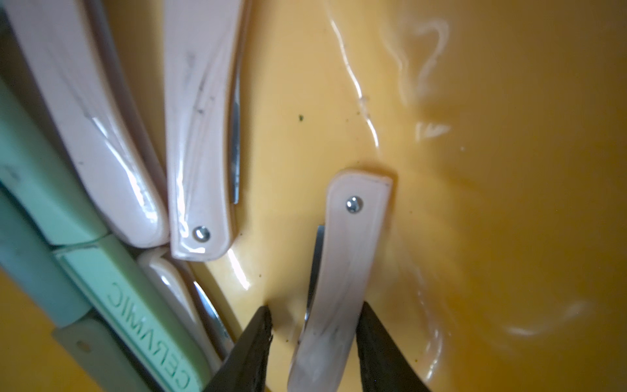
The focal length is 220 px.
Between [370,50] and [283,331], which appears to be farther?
[283,331]

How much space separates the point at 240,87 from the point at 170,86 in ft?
0.066

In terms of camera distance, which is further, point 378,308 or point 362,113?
point 378,308

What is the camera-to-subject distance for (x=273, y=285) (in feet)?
0.307

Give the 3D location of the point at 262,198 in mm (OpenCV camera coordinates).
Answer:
(-18, 2, 84)

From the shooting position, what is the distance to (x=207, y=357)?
3.47 inches

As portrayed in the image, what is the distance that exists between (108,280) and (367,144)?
100 millimetres

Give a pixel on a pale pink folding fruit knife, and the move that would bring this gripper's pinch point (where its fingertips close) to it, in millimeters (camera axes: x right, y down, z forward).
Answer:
[342,271], offset (11, -24, -15)

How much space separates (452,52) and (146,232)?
0.117 m

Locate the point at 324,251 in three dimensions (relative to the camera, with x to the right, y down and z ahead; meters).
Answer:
(0.005, 0.020, 0.080)

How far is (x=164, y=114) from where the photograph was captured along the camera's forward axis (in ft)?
0.243

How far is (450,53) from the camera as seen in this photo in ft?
0.235

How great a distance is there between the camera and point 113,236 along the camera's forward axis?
0.243 feet

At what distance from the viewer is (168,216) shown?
7.6 cm

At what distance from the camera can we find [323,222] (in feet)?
0.283

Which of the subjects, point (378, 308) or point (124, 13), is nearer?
point (124, 13)

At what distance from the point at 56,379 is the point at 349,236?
0.120 meters

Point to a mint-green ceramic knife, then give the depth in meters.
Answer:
[135,298], 0.077 meters

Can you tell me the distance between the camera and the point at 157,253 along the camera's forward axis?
8.1 cm

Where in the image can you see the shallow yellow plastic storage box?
(492, 203)
